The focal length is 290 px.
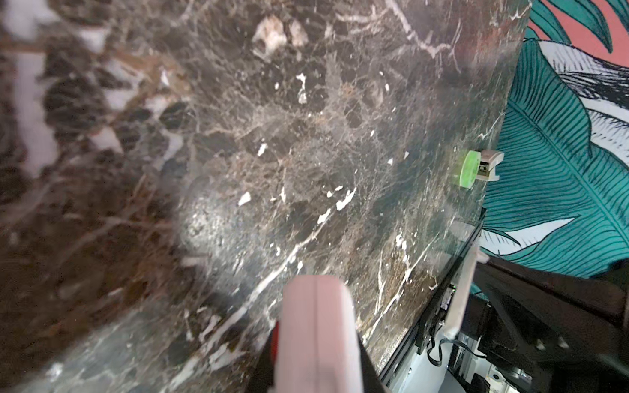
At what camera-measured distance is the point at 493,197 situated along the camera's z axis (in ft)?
2.285

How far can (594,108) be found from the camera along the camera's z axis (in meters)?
0.537

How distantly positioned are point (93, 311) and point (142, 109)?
0.057 m

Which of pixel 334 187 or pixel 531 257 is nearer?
pixel 334 187

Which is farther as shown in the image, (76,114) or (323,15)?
(323,15)

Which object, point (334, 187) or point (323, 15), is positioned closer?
point (323, 15)

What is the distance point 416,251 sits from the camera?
1.112ft

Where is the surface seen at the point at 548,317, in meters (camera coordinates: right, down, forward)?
(0.144, 0.069, 0.183)

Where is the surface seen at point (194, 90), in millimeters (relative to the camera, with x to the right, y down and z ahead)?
(-38, -32, 89)

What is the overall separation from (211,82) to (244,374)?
0.435 ft

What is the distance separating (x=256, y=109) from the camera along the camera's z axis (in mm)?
109

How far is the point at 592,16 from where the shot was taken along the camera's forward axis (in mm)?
500

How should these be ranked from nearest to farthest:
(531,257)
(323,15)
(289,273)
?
(323,15)
(289,273)
(531,257)

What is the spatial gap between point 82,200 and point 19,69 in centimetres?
3.1

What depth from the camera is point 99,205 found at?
0.079 metres

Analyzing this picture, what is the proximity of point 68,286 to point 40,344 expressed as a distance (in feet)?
0.050

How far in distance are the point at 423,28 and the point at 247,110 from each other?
6.33 inches

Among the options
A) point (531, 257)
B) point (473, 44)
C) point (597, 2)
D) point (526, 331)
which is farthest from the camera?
point (531, 257)

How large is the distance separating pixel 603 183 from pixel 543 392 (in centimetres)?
56.4

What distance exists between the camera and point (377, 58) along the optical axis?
164 mm

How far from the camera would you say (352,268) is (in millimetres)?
215

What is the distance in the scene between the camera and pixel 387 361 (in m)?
0.370

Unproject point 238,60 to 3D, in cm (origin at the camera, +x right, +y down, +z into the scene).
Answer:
(-2.6, -4.4, 9.7)
